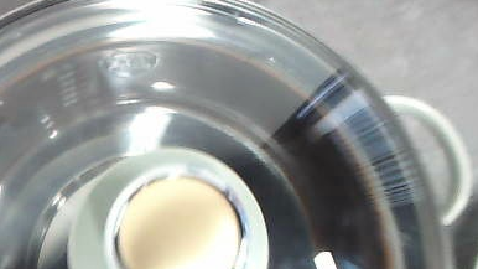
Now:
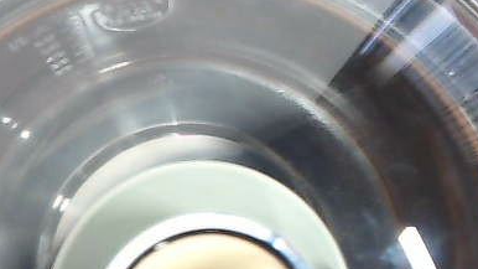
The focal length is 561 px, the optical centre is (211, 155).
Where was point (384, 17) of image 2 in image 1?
[301, 79]
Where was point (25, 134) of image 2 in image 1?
[42, 142]
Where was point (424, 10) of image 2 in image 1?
[326, 76]
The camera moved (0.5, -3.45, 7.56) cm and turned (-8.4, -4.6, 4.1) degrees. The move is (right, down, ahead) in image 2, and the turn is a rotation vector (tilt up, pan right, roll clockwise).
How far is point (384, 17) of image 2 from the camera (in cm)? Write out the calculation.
Match in image 1: (301, 79)
Lens distortion: small
With the camera's turn undone = (301, 79) rotated by (8.4, 4.6, -4.1) degrees = (343, -17)
Shift in x = 343 − 384 = -41 px
Pixels from centre = 343 − 211 = 132 px
Depth = (focal length × move right − pixels from centre × move ahead) / shift = (561 × 0.5 − 132 × 7.56) / (-41) = (280.5 − 997.92) / (-41) = -717.42 / (-41) = 17.5 cm
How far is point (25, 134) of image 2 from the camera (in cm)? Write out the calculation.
Match in image 1: (42, 142)
Lens distortion: small
With the camera's turn undone = (42, 142) rotated by (8.4, 4.6, -4.1) degrees = (85, 71)
Shift in y = 71 − 134 = -63 px
Pixels from centre = 71 − 155 = -84 px
Depth = (focal length × move down − pixels from centre × move ahead) / shift = (561 × (-3.45) − (-84) × 7.56) / (-63) = (-1935.45 − (-635.04)) / (-63) = -1300.41 / (-63) = 20.6 cm
